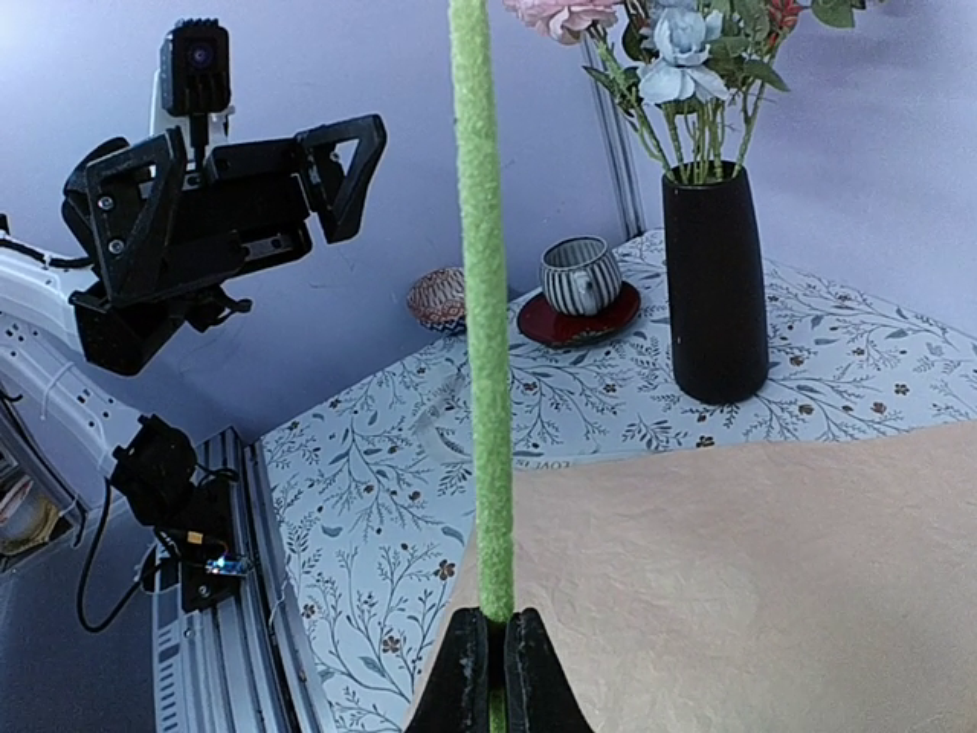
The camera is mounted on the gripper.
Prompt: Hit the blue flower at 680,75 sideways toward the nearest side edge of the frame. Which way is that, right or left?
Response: right

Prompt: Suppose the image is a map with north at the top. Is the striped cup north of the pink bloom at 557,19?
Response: no

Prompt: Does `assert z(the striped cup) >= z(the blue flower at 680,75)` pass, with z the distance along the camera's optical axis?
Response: yes

